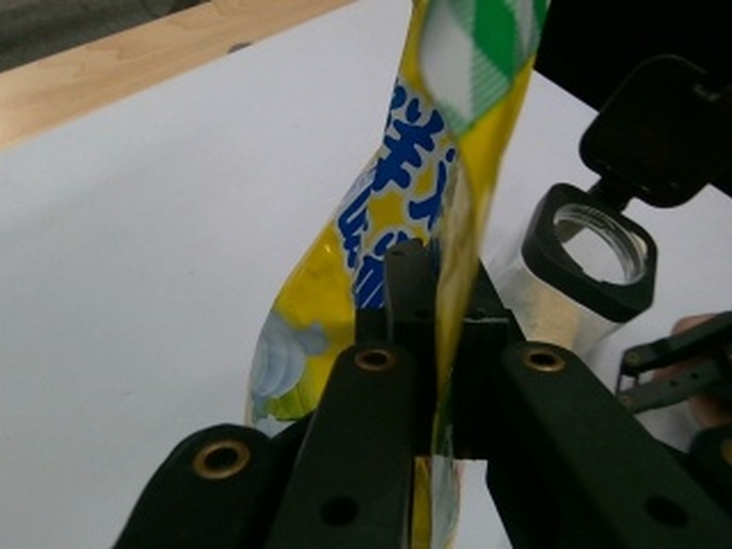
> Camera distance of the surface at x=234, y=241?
30.4 centimeters
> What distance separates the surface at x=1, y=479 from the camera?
20.6 centimeters
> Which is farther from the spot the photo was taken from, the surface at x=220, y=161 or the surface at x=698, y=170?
The surface at x=220, y=161
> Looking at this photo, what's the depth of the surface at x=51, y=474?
21.1 centimeters
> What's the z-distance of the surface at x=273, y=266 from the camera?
30.1 centimeters
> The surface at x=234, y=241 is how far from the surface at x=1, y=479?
15.9 centimeters
